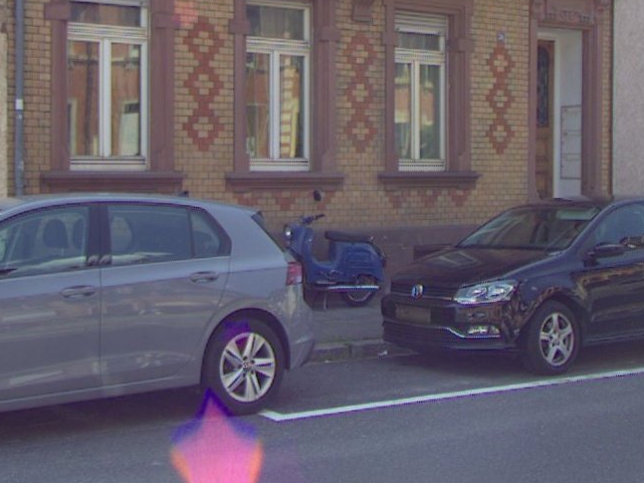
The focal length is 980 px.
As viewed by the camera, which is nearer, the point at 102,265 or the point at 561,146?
the point at 102,265

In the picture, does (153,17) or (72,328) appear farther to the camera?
(153,17)

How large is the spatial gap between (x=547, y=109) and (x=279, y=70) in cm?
471

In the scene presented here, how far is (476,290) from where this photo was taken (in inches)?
326

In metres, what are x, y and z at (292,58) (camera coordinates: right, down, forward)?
(-0.39, -2.20, 12.18)

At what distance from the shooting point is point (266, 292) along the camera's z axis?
6.77 metres

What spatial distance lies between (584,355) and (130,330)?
15.3 ft

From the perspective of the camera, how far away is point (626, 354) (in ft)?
30.6

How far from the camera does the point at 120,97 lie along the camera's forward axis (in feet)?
35.1

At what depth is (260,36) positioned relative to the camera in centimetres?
1143

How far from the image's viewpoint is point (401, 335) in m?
8.54

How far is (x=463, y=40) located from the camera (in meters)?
12.9

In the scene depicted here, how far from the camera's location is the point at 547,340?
27.4 ft

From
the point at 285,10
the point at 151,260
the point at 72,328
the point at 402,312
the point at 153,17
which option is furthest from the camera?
the point at 285,10

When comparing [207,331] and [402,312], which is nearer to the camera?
[207,331]

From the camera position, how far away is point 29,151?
9611 mm

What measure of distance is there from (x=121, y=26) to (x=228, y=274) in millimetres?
4776

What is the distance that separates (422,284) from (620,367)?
5.69 feet

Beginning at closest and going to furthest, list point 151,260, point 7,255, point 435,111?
point 151,260, point 7,255, point 435,111

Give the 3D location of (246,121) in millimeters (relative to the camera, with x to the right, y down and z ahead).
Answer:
(-1035, -1560, 13174)

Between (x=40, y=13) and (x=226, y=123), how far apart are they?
243 cm

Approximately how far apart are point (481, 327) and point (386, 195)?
173 inches

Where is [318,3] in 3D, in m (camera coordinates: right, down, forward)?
(-0.06, -2.72, 11.57)
